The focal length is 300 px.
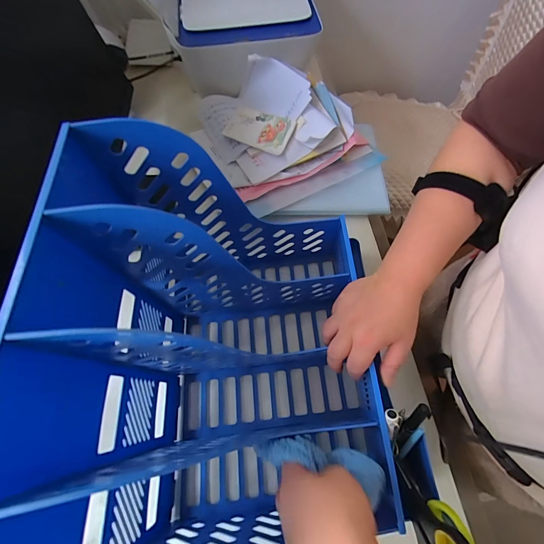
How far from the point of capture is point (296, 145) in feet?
1.778

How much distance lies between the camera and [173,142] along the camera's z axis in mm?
271

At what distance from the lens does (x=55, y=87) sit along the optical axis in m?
0.620

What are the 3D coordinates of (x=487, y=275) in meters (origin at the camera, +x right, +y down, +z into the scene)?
(0.230, 0.002, 0.307)

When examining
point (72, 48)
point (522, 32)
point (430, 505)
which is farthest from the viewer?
point (522, 32)

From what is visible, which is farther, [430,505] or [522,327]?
[430,505]

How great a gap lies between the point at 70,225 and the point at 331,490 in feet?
0.883

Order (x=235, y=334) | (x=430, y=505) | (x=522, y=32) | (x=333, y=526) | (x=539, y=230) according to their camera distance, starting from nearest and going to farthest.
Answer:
1. (x=539, y=230)
2. (x=333, y=526)
3. (x=430, y=505)
4. (x=235, y=334)
5. (x=522, y=32)

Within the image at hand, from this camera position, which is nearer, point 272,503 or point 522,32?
point 272,503

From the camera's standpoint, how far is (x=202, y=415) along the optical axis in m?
0.439

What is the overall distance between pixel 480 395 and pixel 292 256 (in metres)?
0.308

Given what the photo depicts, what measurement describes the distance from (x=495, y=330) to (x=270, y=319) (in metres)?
0.303

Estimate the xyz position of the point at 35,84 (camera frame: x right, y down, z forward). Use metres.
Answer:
(-0.469, -0.378, 0.609)

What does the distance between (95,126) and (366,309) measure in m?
0.299

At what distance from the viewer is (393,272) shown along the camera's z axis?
12.81 inches

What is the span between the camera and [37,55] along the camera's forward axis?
1.832 feet

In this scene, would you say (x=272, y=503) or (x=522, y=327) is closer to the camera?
(x=522, y=327)

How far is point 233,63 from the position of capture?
1.838 ft

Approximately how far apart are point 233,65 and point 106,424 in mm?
682

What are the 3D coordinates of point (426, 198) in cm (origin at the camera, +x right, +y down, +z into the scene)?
(17.7, -8.6, 32.9)

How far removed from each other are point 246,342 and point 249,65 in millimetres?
521

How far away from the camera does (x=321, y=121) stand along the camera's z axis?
1.742ft

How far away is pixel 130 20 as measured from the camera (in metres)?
0.760
